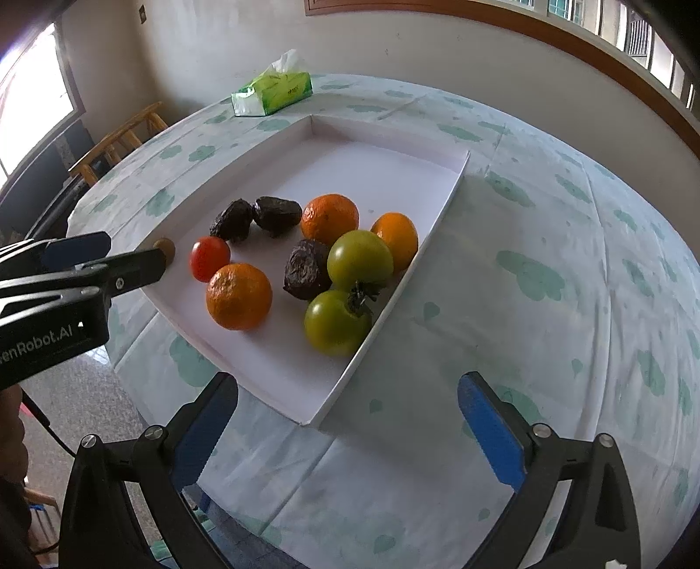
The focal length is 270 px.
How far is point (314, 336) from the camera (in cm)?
13.7
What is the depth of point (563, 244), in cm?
20.2
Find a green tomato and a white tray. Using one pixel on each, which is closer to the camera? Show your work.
Green tomato: pixel (358, 255), depth ~ 13.7 cm
White tray: pixel (385, 168), depth ~ 25.7 cm
Depths: 13.7 < 25.7
Closer: green tomato
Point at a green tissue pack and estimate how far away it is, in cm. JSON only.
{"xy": [280, 86], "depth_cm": 36.1}
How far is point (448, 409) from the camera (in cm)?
13.9
